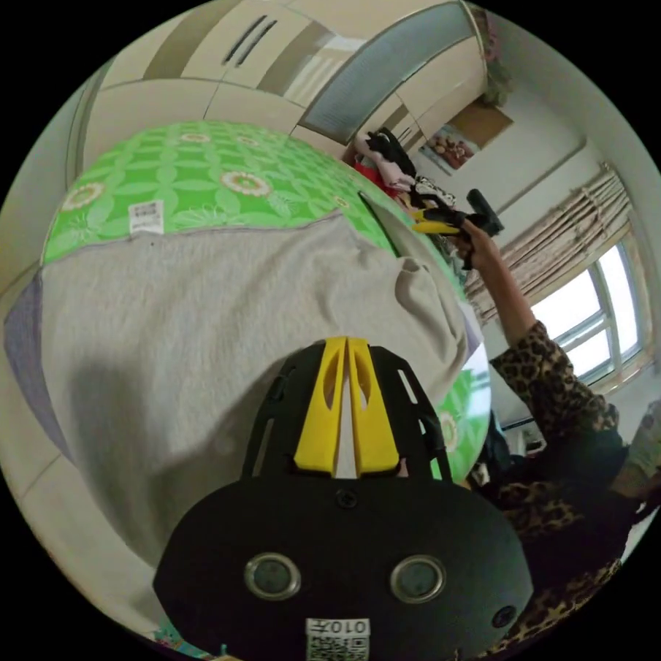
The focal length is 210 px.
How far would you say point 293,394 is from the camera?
0.084m

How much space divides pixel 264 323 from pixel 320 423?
0.136 meters

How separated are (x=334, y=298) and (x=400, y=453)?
0.215 m

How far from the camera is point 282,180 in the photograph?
39.5cm

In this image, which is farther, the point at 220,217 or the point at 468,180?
the point at 468,180

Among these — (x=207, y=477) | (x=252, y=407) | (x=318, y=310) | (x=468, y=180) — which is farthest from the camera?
(x=468, y=180)

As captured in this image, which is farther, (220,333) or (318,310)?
(318,310)

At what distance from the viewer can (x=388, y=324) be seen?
0.306 metres

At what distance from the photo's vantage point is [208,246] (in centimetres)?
18.5

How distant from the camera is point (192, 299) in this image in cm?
15.3

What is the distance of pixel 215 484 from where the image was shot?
0.342ft

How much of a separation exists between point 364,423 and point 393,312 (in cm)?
28.0

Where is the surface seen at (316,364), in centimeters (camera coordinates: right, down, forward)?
(-0.7, 1.7, 10.1)

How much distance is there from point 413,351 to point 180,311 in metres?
0.311

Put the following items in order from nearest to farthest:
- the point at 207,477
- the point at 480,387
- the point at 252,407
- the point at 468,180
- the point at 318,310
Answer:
1. the point at 207,477
2. the point at 252,407
3. the point at 318,310
4. the point at 480,387
5. the point at 468,180

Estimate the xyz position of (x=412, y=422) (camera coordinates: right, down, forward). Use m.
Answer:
(0.031, 0.035, 0.070)

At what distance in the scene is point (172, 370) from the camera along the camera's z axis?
12.0 cm

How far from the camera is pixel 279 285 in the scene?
0.704ft

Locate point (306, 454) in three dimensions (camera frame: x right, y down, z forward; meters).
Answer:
(-0.009, 0.042, 0.062)

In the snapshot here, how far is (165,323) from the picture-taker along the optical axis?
0.127 metres

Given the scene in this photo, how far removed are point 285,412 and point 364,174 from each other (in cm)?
175.7

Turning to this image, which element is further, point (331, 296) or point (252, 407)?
point (331, 296)

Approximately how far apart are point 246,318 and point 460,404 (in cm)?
44.7
